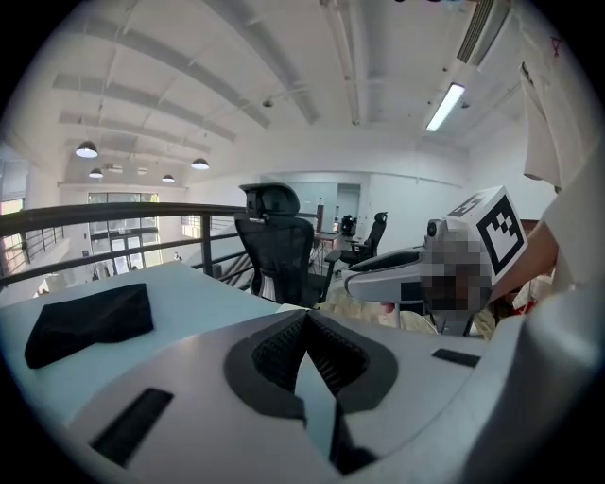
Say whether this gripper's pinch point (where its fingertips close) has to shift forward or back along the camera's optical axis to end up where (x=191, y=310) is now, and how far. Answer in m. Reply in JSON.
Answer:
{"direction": "forward", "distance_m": 0.158}

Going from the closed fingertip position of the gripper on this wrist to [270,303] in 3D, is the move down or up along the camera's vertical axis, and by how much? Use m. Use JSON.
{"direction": "down", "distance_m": 0.121}

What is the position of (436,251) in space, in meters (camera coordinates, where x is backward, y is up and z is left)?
(-0.126, -0.014, -0.150)

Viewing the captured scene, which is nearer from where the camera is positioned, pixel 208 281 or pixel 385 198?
pixel 208 281

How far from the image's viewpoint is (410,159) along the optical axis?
102.29 inches

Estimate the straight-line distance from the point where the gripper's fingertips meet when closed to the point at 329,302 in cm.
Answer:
168.7

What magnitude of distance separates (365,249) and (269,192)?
1756mm

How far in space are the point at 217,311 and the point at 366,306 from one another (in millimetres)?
1698

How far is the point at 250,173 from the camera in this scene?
4.264 metres

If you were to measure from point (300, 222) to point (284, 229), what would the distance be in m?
0.091

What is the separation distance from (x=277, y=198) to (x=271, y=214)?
0.081 m

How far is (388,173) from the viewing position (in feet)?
9.355

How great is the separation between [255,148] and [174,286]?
4930 millimetres

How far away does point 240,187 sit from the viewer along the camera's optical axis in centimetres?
65.7

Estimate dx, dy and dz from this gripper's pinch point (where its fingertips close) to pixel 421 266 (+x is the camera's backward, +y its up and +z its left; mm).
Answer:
(-4, 27, -106)

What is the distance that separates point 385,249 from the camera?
317.6 centimetres

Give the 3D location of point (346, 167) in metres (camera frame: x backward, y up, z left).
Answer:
(-3.190, 1.750, -1.050)

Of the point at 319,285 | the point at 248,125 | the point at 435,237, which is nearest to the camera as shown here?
the point at 435,237

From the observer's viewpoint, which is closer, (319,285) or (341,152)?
(319,285)

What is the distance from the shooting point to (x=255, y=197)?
602 millimetres

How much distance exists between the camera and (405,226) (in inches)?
115.41

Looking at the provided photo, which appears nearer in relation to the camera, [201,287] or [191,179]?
[201,287]

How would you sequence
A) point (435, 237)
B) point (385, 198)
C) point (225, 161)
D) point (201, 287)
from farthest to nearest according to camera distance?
point (225, 161) → point (385, 198) → point (201, 287) → point (435, 237)

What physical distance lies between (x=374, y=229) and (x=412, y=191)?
6.221ft

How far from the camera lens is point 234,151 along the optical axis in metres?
4.327

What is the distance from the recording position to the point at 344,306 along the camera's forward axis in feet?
5.055

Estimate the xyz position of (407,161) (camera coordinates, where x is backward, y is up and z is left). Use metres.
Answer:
(-2.635, 1.823, -2.433)
